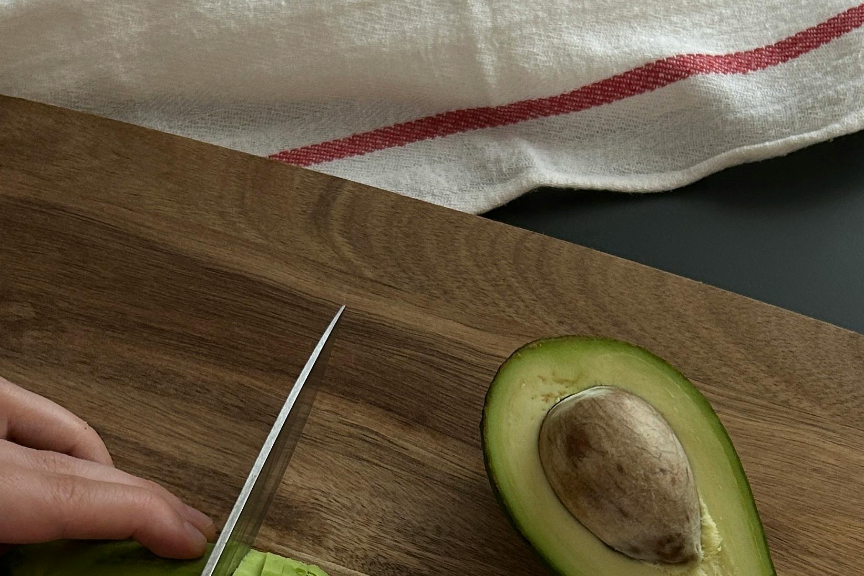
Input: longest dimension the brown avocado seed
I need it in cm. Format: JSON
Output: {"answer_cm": 5.1}
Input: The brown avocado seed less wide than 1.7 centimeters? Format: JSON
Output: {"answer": false}
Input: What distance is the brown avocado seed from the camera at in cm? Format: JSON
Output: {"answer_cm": 47.9}
